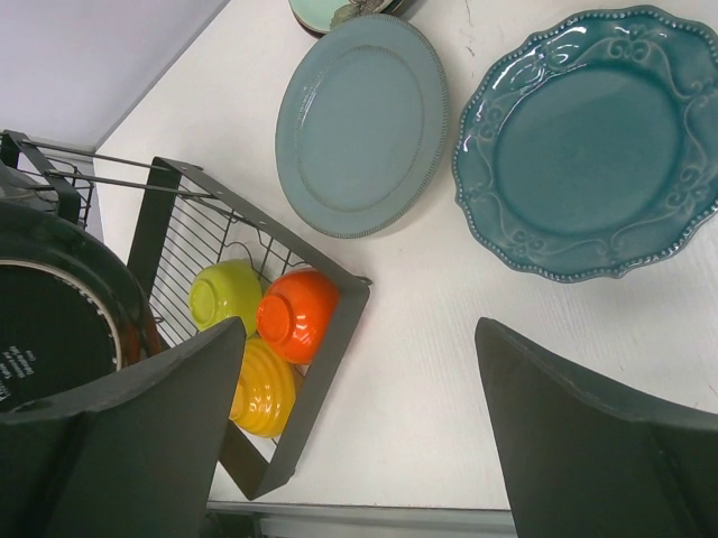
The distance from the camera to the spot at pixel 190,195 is 531 mm.
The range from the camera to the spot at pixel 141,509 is 82 mm.
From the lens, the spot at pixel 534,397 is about 98 mm away.
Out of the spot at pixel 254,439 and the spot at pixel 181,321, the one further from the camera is the spot at pixel 181,321.
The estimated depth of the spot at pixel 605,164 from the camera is 335 mm.
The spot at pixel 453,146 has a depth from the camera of 392 mm.
